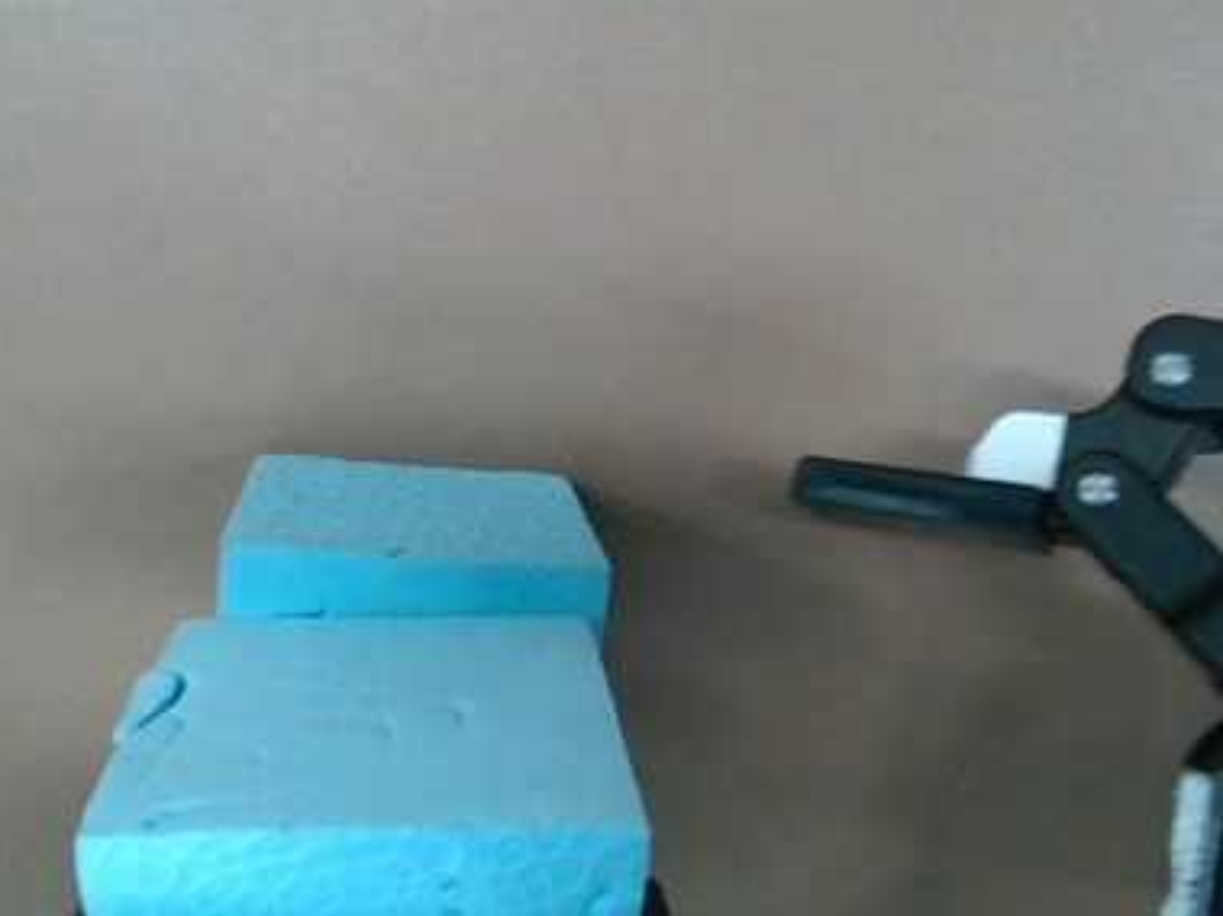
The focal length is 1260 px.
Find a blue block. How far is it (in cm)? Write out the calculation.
Location: (330, 537)
Endpoints: (228, 533), (602, 552)
Apparent size = √((602 − 228)² + (552 − 533)²) = 374 px
Real size ≈ 5.5 cm
Distance = focal length × real size / apparent size = 1260 × 5.5 / 374 = 18.5 cm
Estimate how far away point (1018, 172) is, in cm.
23.3
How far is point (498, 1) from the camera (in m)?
0.22
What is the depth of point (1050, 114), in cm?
23.1
